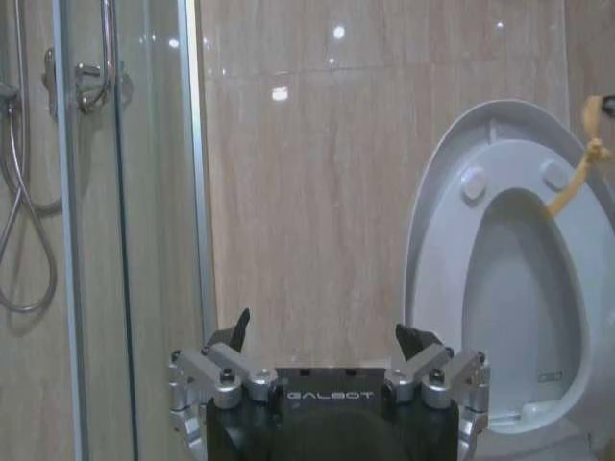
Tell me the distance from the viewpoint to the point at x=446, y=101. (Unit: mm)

It's about 916 millimeters away.

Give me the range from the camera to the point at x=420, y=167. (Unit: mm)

It's 894 millimeters away.

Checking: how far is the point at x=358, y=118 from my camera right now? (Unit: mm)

911 millimeters or so.

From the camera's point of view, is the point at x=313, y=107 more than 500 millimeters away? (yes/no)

Yes

